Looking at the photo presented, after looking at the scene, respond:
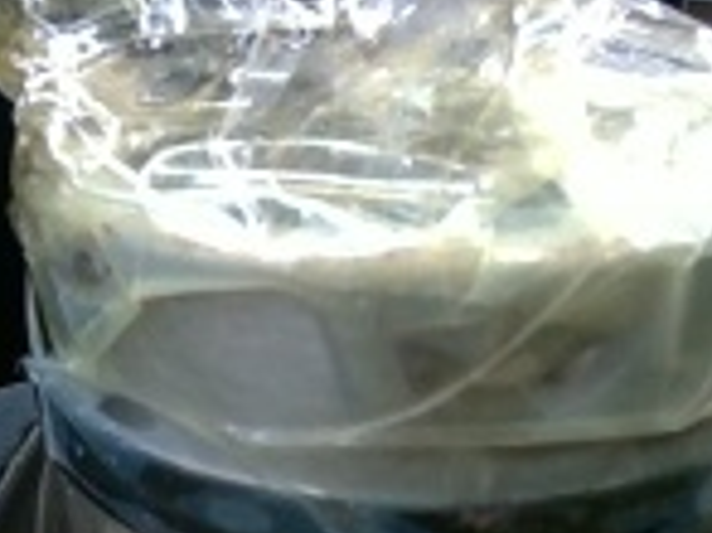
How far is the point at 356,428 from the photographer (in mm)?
55

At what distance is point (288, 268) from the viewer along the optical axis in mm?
53

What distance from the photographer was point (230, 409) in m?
0.057

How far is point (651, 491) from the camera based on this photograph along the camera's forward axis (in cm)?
6.0

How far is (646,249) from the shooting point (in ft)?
0.177

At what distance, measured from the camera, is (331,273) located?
0.173 ft

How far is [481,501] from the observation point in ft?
0.187

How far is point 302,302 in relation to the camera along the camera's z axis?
0.175 ft

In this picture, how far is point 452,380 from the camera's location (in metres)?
0.054
